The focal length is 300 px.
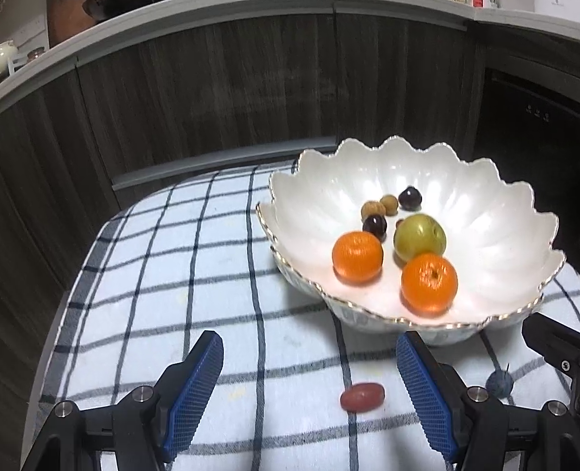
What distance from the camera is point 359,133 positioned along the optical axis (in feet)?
2.29

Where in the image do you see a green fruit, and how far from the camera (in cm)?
[419, 235], 23.3 cm

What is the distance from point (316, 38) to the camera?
545 mm

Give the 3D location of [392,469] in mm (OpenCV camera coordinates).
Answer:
(60, 140, 130)

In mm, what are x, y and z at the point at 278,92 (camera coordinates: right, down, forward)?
(-30, -321, 614)

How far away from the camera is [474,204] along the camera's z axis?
0.30 metres

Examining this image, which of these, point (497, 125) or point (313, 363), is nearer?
point (313, 363)

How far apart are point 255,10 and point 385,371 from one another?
0.66 m

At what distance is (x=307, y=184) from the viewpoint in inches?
12.78

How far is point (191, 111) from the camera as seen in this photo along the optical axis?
1.991 ft

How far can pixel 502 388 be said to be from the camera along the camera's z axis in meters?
0.15

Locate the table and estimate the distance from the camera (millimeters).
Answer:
[226, 277], 279 millimeters

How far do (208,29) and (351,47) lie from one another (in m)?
0.31

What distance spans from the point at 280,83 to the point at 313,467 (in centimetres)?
66.6

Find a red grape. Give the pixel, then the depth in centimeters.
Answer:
(362,398), 16.3 centimeters

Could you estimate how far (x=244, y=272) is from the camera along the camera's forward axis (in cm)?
28.3

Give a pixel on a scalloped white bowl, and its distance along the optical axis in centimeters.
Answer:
(497, 219), 27.2 centimeters

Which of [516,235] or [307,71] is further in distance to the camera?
[307,71]

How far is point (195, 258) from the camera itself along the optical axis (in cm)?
30.5

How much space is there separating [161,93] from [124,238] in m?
0.40

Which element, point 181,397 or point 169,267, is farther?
point 169,267
